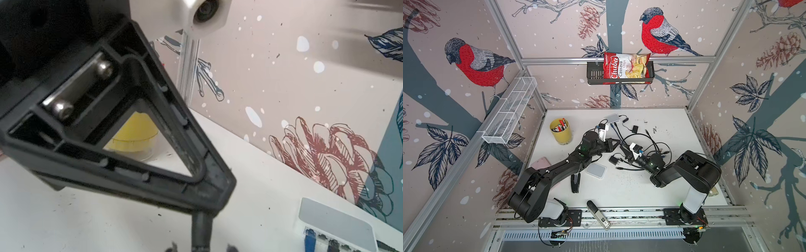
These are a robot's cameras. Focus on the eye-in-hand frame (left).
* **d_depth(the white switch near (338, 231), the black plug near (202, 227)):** 26.9 cm
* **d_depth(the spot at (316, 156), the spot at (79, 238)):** 25.4 cm
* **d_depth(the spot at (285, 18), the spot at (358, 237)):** 22.7 cm
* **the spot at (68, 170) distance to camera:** 8.9 cm
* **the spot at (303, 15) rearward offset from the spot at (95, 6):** 46.6 cm
